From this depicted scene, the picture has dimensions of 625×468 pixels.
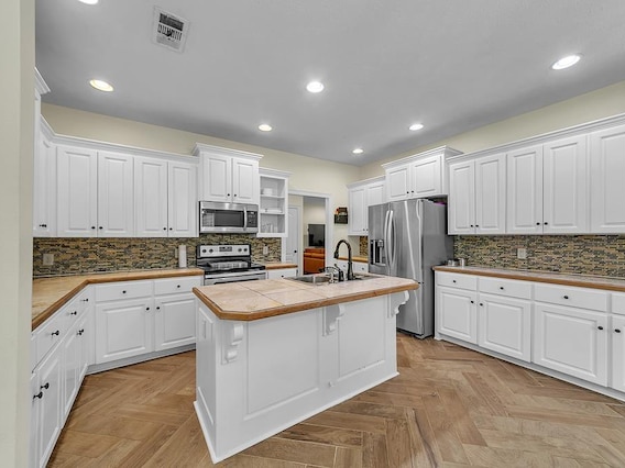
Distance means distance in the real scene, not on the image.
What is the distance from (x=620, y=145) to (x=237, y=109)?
3.74 meters

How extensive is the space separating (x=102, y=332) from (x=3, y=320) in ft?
9.14

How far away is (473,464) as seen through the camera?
1.67m

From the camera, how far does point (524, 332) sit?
9.22 feet

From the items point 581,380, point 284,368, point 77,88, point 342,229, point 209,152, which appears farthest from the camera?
point 342,229

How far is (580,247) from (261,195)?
3.97 metres

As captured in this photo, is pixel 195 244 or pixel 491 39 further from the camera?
pixel 195 244

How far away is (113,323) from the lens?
295cm

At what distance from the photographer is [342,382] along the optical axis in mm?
2313

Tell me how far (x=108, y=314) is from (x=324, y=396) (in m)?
2.30

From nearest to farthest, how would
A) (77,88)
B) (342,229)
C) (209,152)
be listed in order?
1. (77,88)
2. (209,152)
3. (342,229)

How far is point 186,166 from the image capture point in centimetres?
371

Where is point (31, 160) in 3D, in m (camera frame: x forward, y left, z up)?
(0.76, 0.72, 0.19)

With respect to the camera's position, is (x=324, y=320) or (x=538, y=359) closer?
(x=324, y=320)

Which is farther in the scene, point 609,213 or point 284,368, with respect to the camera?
point 609,213

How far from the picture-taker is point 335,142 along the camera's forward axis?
175 inches

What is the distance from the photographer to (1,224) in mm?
639

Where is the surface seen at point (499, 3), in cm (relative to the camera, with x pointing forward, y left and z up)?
(178, -119, 146)

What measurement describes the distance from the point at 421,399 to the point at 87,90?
427 cm

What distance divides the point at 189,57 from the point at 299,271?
12.0 ft

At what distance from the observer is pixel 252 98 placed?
3060 millimetres

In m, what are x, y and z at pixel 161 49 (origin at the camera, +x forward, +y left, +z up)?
(2.29, 1.18, 1.45)

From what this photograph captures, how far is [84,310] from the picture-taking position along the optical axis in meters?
2.62
